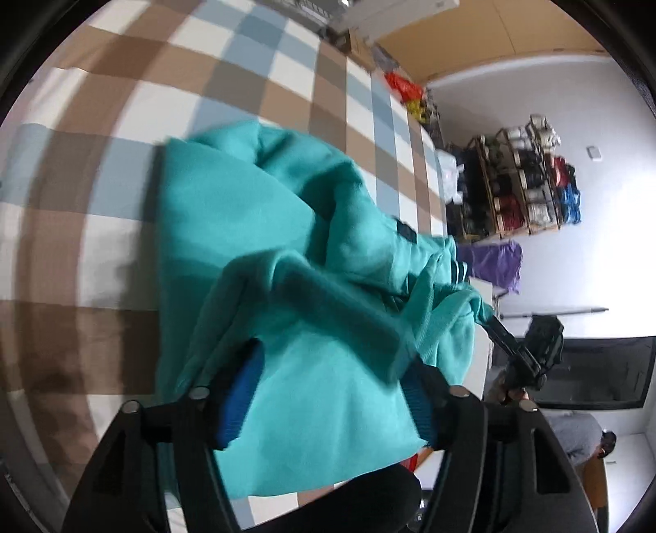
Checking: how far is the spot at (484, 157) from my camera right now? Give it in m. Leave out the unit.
1.112
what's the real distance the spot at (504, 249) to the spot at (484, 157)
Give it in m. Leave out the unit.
0.544
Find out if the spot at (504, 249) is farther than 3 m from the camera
no
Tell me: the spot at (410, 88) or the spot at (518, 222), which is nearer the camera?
spot at (518, 222)
